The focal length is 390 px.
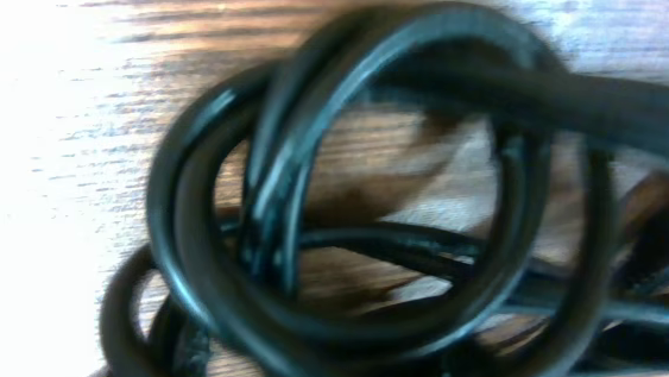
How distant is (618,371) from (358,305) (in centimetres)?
8.0

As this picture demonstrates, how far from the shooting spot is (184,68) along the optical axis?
0.075m

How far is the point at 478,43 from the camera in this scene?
72 millimetres

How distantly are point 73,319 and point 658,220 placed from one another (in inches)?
6.61

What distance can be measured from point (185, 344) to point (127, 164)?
0.039 m

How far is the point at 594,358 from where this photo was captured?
0.114 m

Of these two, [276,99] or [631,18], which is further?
[631,18]

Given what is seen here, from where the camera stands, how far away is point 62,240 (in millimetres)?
83

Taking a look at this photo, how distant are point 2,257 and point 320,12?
0.281ft

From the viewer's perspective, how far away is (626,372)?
0.114 m

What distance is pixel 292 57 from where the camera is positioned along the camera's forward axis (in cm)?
6.6

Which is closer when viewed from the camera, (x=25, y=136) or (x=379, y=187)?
(x=25, y=136)

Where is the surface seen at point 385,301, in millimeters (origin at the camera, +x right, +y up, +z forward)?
(15, -32, 111)

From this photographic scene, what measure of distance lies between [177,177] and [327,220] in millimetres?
41

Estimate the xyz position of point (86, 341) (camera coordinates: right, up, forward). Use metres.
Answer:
(-0.063, -0.039, 0.094)

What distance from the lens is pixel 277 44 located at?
77mm

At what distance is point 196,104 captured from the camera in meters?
0.069

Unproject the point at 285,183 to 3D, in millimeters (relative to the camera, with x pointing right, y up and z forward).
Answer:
(-8, 1, 64)

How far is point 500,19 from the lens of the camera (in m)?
0.073

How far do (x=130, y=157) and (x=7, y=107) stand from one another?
2.3cm
